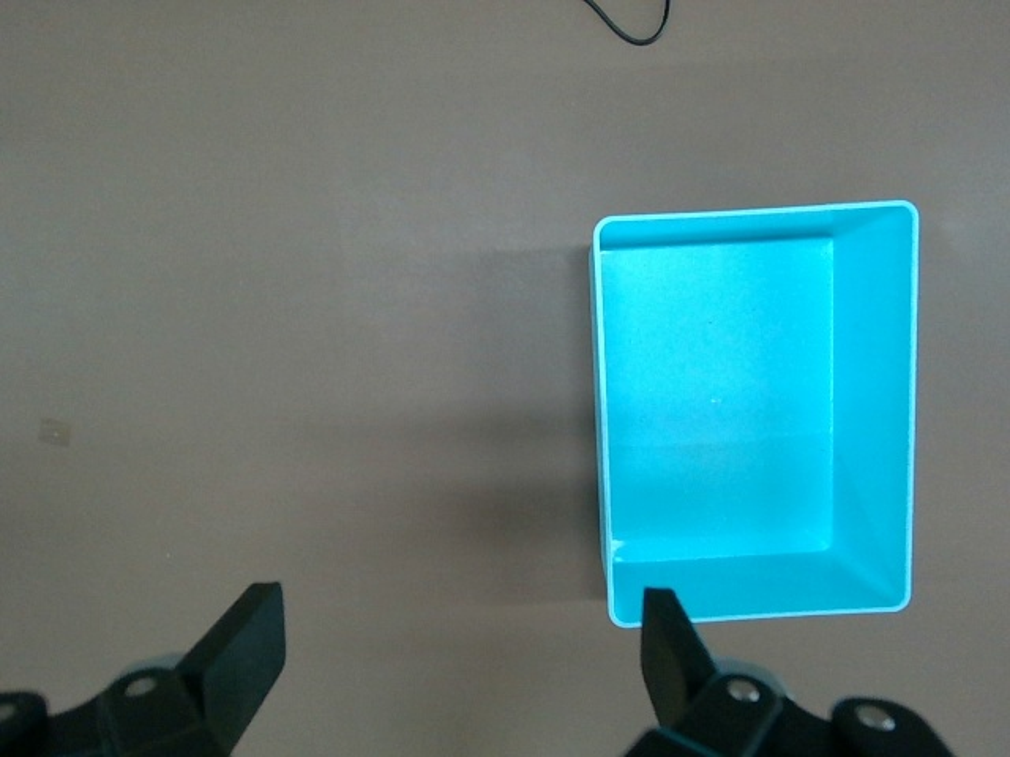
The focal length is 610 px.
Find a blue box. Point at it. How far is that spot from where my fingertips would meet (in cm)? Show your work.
Where the fingertips would meet: at (468, 603), depth ≈ 16.4 cm
Blue box: at (755, 330), depth ≈ 55.7 cm
Forward = object depth - fingertip depth = 55.7 - 16.4 = 39.3 cm
Right of the fingertips ≈ 23.6 cm
Down from the fingertips ≈ -10.6 cm
Distance = √(forward² + right² + down²) = √(39.3² + 23.6² + (-10.6)²) = 47.1 cm
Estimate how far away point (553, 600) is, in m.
0.588
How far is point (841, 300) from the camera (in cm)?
54.2
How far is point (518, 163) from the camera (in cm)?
54.3
